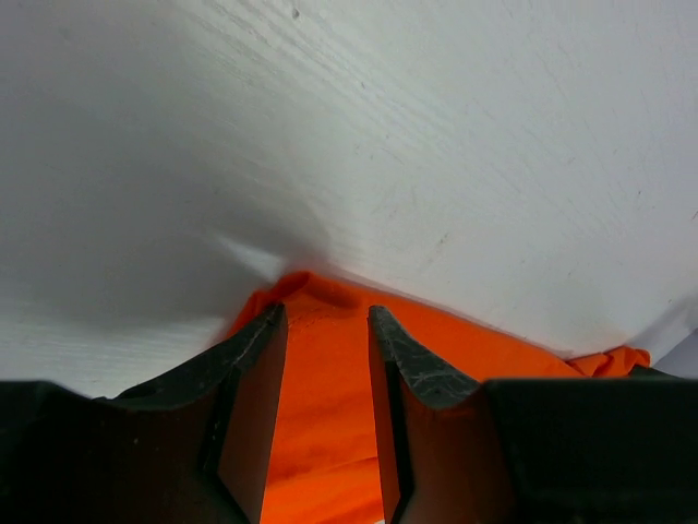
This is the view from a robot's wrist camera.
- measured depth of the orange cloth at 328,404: 21.7cm
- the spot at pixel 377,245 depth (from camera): 15.9cm
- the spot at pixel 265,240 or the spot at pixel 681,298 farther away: The spot at pixel 681,298
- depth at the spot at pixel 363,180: 13.5cm
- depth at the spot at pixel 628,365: 50.6cm
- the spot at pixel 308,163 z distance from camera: 12.0cm
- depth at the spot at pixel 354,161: 12.8cm
